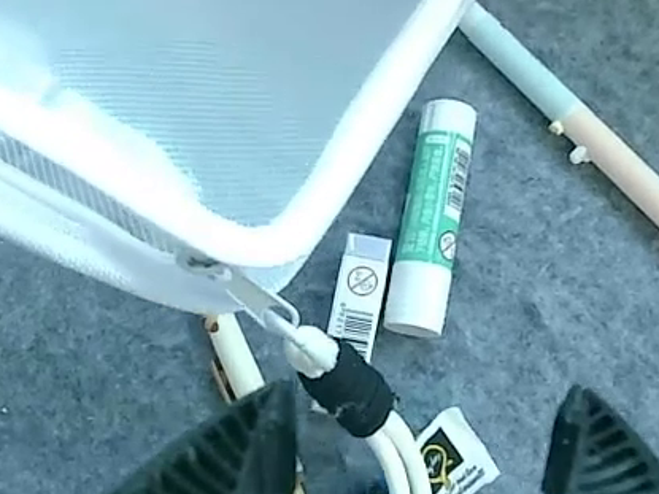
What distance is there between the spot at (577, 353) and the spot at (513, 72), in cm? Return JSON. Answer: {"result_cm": 10.4}
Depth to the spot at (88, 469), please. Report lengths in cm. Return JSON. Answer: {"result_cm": 23.4}
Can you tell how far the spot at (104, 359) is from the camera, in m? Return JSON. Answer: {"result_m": 0.244}
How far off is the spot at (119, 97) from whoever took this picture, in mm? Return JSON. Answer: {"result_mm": 167}
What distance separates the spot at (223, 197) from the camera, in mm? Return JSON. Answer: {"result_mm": 157}
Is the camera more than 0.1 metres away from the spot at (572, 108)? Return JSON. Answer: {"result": true}
